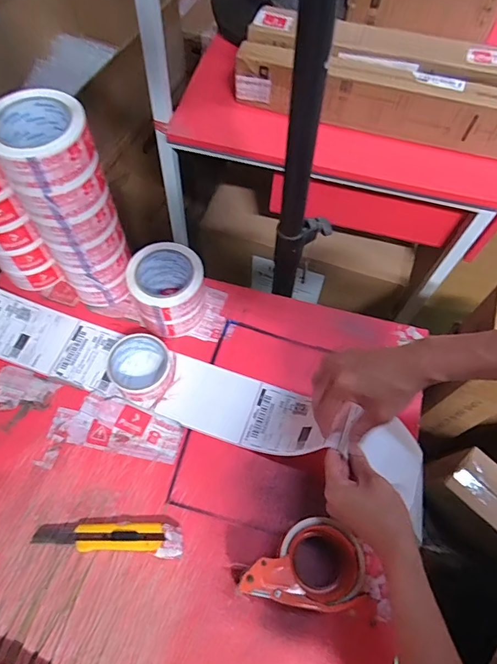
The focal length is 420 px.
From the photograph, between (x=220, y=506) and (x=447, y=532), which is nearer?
(x=220, y=506)

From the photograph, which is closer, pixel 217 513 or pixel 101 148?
pixel 217 513

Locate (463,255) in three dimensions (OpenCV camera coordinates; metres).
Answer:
(0.491, -0.171, 0.993)

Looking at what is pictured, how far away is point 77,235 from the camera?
0.53 meters

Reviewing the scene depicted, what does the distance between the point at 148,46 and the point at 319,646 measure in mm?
959

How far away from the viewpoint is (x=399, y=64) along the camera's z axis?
32.00 inches

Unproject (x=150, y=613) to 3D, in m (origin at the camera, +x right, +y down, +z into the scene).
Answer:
(-0.118, 0.338, 0.475)

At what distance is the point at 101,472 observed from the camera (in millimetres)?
550

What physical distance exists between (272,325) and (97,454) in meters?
0.32

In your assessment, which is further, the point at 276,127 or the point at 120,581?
the point at 276,127

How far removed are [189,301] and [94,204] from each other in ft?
0.57

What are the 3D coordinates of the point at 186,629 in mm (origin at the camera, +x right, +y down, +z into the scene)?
(-74, 352, 469)

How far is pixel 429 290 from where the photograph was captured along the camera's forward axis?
112.1 centimetres

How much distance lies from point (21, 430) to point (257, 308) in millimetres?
394

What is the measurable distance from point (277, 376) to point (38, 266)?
0.40 meters

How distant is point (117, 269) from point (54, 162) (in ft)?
0.66

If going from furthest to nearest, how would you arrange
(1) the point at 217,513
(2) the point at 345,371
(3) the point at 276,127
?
(3) the point at 276,127 → (1) the point at 217,513 → (2) the point at 345,371

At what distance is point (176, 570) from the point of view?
19.60 inches

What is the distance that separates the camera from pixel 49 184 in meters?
0.45

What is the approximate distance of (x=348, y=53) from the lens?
32.26 inches

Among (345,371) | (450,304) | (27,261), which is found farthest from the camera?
(450,304)

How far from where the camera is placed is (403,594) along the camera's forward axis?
1.204ft

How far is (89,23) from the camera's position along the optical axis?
56.10 inches
